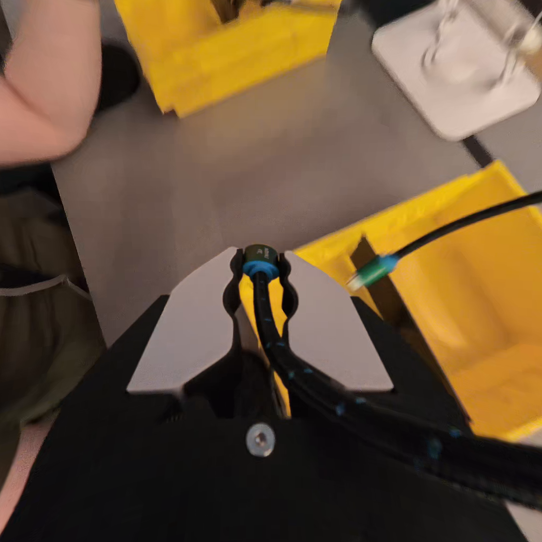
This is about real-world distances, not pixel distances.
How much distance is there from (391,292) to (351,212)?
0.14 m

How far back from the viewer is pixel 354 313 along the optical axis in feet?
0.29

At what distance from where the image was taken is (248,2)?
0.42 metres

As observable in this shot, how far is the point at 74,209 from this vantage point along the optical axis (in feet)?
1.22

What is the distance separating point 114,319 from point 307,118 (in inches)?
16.18

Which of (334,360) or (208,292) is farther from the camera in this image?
(208,292)

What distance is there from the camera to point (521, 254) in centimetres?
26.0

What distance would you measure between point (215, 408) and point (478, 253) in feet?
1.19

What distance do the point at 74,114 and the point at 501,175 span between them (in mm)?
520

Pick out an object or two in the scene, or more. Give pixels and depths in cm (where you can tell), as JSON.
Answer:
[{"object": "yellow bin", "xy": [465, 338], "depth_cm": 31.4}, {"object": "cable plug", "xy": [259, 255]}, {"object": "grey bench", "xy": [241, 168], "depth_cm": 37.4}]

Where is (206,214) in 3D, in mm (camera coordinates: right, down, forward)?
(-95, -84, 362)

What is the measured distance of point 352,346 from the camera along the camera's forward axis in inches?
2.98

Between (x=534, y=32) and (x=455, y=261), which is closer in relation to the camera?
(x=534, y=32)

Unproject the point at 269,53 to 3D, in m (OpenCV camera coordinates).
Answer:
(-0.002, -0.318, 0.357)

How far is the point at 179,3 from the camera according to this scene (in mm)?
410

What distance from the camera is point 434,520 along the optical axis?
0.04 metres

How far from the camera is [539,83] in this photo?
14.85 inches

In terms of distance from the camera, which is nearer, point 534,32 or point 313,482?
point 313,482
